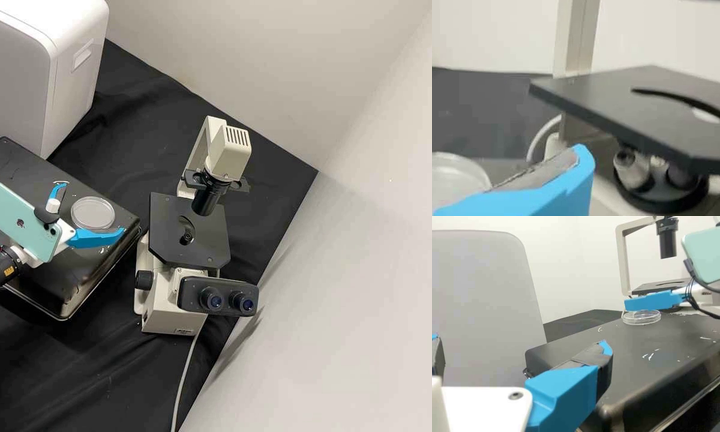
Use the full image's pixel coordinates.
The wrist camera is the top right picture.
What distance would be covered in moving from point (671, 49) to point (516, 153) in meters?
0.713

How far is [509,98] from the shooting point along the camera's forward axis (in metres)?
0.858

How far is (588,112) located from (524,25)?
2.933 ft

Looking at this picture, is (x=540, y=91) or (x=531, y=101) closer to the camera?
(x=540, y=91)

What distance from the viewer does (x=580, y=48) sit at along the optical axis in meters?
0.387

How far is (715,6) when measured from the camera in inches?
41.31

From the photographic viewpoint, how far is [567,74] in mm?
386

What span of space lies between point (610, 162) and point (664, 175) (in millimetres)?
66

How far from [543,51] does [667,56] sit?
392 mm

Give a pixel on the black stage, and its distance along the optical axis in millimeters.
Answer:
(670, 119), 254 millimeters

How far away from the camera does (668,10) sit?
3.556 ft

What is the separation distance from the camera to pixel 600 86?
319 millimetres

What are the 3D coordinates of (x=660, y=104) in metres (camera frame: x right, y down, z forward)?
(0.066, -0.002, 0.283)

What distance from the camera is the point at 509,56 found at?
112.2cm

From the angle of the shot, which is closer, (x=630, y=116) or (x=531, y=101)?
(x=630, y=116)

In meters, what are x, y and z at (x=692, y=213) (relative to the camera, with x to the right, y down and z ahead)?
(0.091, 0.084, 0.287)

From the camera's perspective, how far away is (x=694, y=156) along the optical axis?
0.202 meters

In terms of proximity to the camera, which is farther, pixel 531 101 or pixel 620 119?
pixel 531 101
